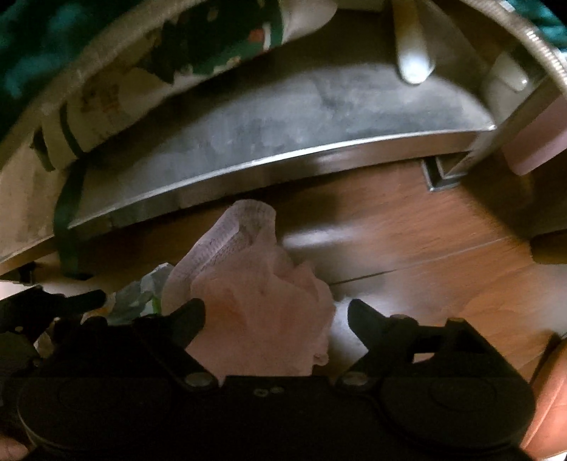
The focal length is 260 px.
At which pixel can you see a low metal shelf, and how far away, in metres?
(284, 156), 0.116 metres

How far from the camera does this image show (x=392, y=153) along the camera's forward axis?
12.5 cm

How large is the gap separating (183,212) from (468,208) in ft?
0.860

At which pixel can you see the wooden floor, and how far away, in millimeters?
(408, 227), 200 millimeters

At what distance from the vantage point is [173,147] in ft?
0.406

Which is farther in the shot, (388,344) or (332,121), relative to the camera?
(332,121)

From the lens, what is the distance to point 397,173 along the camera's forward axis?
20.6 centimetres

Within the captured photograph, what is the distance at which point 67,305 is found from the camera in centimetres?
16.0

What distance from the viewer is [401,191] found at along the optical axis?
204 millimetres

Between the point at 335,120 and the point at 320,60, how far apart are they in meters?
0.040

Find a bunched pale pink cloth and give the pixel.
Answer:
(255, 284)

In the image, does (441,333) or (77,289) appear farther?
(77,289)

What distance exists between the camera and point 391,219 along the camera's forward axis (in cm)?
20.3

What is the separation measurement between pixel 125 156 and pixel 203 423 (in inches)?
5.60

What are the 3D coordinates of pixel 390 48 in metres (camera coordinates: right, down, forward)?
(0.064, -0.110, 0.111)

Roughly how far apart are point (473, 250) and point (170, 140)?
24.6cm

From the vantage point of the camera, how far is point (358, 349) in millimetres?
196

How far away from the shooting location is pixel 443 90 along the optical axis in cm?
10.6

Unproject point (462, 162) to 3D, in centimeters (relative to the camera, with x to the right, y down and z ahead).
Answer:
(13.2, -5.6, 15.0)

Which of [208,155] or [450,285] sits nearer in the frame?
[208,155]

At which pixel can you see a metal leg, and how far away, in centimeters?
[471,160], 14.7 centimeters
